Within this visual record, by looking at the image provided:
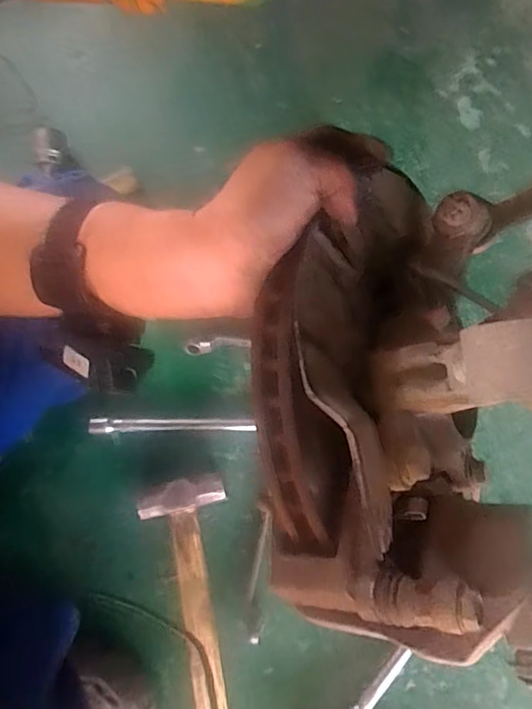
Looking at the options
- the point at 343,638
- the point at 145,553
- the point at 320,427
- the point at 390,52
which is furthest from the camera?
the point at 390,52

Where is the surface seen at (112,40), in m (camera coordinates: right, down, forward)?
(-0.250, -0.523, 0.839)

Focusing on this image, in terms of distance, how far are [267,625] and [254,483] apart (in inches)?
6.20

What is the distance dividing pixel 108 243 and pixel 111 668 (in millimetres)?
522

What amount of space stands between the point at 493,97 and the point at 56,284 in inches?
30.39

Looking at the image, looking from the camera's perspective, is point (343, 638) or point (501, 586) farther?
point (343, 638)

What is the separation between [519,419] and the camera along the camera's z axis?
24.93 inches

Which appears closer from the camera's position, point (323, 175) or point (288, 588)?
point (323, 175)

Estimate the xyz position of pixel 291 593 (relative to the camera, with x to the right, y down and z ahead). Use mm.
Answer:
(16, 126, 282)

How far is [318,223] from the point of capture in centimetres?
27.2

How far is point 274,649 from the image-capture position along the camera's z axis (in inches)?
23.77

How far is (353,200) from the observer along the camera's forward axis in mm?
269

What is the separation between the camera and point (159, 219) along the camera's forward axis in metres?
0.28

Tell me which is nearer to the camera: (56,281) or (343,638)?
(56,281)

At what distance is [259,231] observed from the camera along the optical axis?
250 mm

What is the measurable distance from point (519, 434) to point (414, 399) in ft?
1.48

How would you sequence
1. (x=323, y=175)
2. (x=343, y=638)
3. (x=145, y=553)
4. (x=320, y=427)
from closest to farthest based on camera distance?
1. (x=323, y=175)
2. (x=320, y=427)
3. (x=343, y=638)
4. (x=145, y=553)

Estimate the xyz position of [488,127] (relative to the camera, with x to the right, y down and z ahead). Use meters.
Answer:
(0.354, -0.359, 0.752)

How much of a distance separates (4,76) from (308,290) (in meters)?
0.83

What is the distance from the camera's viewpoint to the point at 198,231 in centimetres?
26.3

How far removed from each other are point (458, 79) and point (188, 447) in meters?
0.70

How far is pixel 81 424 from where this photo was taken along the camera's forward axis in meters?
0.69

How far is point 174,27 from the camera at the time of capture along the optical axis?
823 mm
